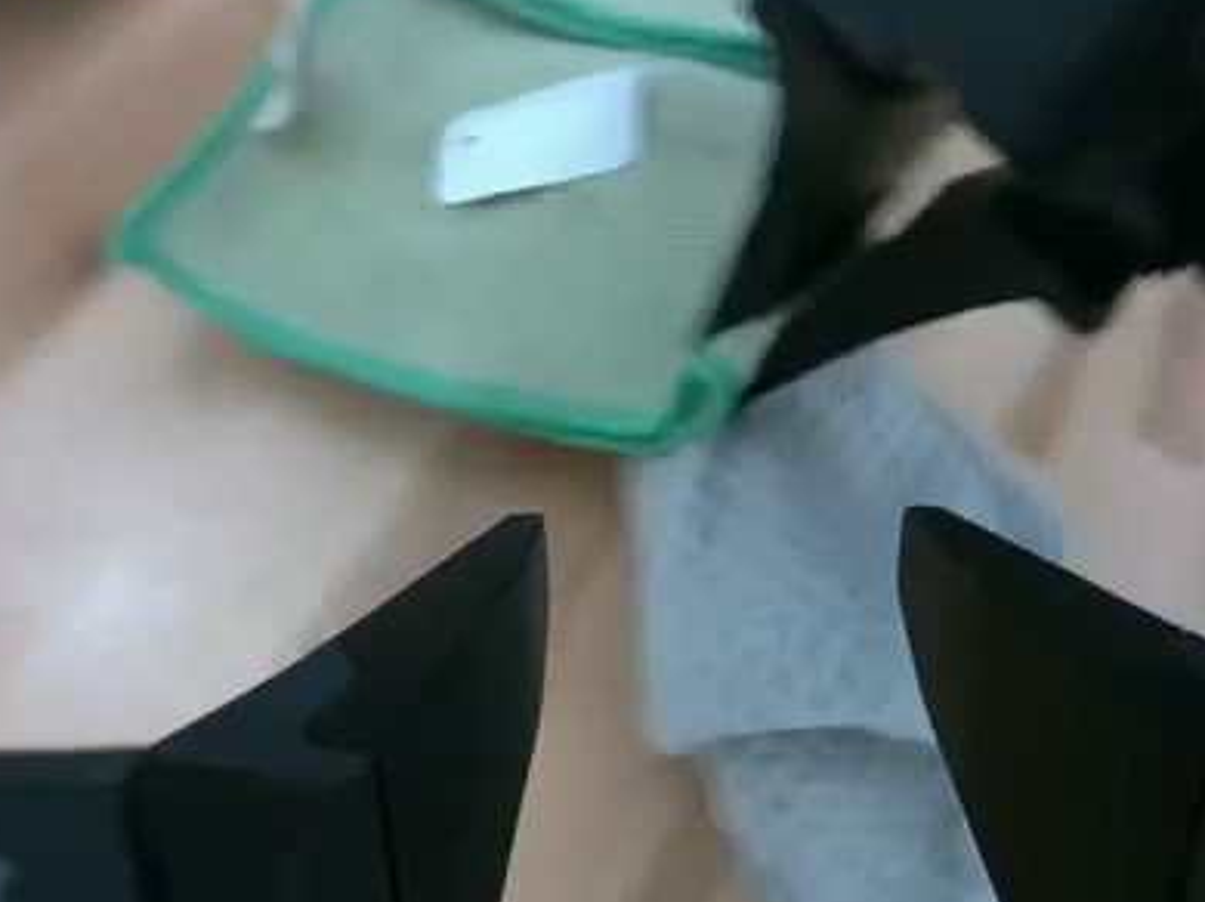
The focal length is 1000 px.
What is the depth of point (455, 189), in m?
0.249
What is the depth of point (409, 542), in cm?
22.8
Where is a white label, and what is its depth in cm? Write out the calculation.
Pixel: (542, 134)
Edge pixels: (434, 165), (644, 113)
Size in pixels = sqrt((644 - 434)^2 + (165 - 113)^2) = 216 px
True size: about 5.6 cm
Depth = focal length * true size / size in pixels = 1000 * 5.6 / 216 = 25.9 cm
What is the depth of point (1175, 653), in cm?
7.1
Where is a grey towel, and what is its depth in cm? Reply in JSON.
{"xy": [820, 634], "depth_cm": 19.7}
